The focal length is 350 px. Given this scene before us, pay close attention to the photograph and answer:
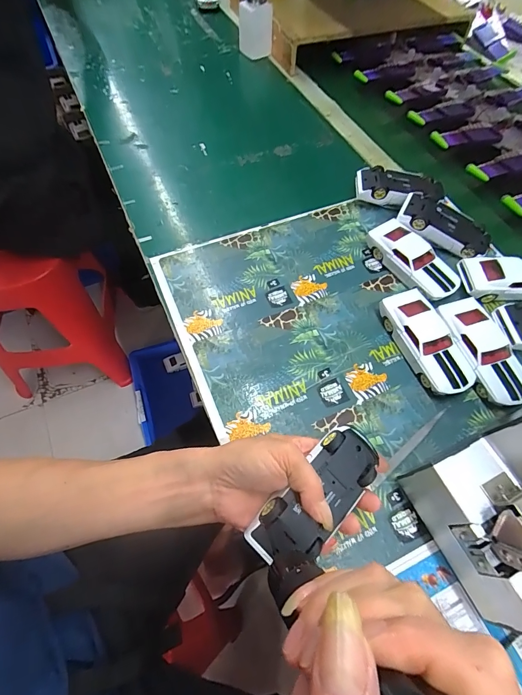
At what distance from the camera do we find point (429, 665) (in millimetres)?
113

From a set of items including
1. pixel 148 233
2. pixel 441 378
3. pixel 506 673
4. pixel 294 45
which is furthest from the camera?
pixel 294 45

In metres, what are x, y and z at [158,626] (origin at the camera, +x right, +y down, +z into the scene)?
(-0.131, 0.358, 0.449)

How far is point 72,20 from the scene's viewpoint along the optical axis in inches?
31.66

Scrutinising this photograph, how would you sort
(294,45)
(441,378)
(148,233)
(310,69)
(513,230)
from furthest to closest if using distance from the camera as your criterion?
(310,69)
(294,45)
(513,230)
(148,233)
(441,378)

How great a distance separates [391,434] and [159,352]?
929mm

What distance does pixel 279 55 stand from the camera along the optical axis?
691mm

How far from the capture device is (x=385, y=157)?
0.558 m

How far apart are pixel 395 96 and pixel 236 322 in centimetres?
53.2

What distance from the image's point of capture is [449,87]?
65.3 centimetres

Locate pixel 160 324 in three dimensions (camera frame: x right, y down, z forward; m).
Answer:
(-0.374, -0.086, 1.300)

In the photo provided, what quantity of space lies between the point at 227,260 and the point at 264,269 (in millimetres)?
53

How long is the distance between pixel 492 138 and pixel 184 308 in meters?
0.573

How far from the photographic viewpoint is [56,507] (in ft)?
0.962

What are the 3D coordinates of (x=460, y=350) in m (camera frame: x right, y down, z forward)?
(0.221, 0.003, 0.389)

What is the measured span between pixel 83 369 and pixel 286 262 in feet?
3.246

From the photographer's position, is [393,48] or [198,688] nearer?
[198,688]

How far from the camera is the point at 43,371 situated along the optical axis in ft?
3.841

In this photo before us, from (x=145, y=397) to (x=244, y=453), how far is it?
38.10 inches

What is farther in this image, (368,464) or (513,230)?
(513,230)

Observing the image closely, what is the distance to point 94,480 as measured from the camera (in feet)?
0.982

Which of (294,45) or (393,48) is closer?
(294,45)

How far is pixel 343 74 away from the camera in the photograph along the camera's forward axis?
700 mm
